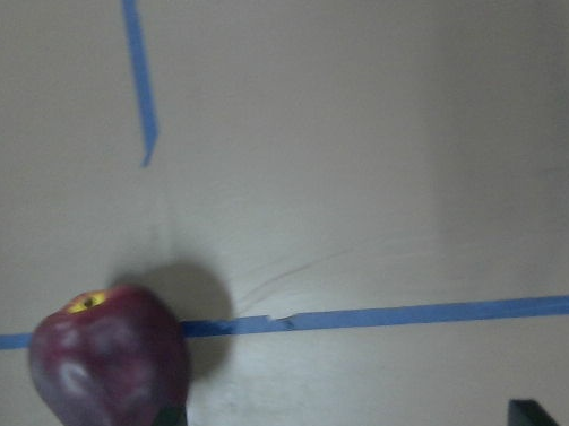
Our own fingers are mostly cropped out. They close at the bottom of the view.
With the gripper as reference, the apple sits to the left.
The distance between the lens and the apple is 270 mm.
